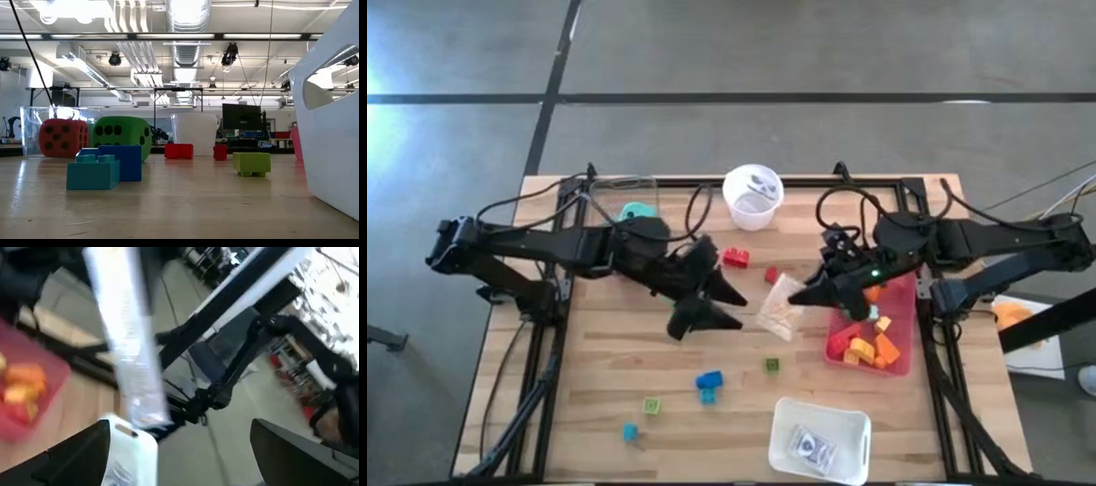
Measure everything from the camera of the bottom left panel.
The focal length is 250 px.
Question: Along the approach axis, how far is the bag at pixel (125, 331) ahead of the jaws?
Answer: about 2.0 centimeters

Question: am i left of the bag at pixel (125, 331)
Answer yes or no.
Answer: no

